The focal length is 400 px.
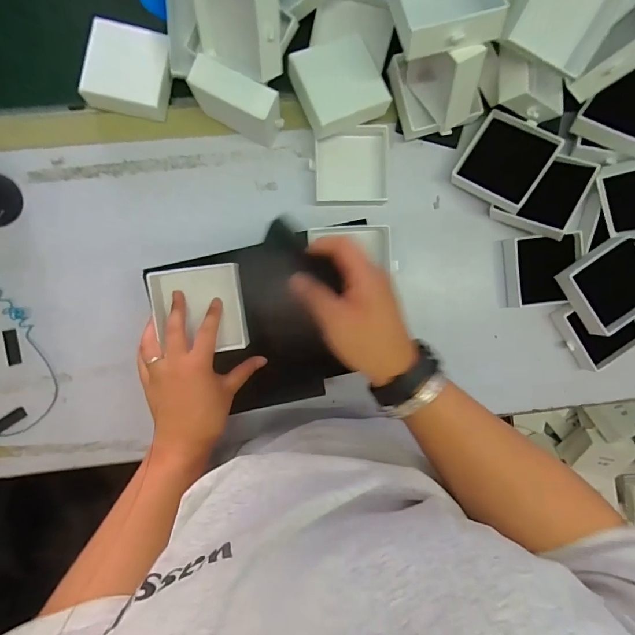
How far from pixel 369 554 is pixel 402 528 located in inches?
0.89

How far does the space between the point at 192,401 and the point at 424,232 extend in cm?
35.7

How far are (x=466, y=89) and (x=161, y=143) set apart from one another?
0.35 metres

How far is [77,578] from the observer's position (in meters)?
0.32

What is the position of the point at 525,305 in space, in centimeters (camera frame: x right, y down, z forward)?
(27.6, -1.6, 53.0)

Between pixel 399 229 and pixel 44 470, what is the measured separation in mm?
559

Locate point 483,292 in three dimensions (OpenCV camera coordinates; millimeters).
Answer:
(224, -34, 541)

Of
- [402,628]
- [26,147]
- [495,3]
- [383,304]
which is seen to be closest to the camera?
[402,628]

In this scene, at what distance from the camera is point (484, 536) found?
0.20m

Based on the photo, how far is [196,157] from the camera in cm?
49.7

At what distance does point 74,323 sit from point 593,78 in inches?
26.43

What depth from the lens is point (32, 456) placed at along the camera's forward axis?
50.8 centimetres

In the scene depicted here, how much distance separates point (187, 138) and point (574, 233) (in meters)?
0.50

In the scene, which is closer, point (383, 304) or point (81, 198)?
point (383, 304)

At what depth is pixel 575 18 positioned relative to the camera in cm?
38.3

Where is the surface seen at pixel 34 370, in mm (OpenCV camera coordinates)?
(-356, 66, 503)

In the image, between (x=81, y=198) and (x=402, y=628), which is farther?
(x=81, y=198)

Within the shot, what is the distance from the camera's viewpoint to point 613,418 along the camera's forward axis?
81.7 cm

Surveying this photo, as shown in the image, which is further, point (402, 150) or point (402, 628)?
point (402, 150)

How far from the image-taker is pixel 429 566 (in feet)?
0.62

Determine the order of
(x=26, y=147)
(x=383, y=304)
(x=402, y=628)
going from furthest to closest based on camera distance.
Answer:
(x=26, y=147) > (x=383, y=304) > (x=402, y=628)

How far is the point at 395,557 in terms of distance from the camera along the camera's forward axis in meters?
0.20

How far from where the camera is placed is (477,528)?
21.1 centimetres
